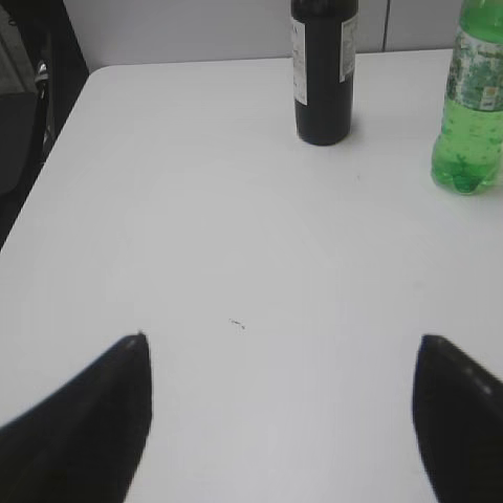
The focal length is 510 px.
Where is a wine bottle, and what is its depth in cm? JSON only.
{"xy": [323, 69], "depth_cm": 46.3}
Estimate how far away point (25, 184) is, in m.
0.58
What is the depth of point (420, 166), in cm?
48.9
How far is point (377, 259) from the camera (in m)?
0.41
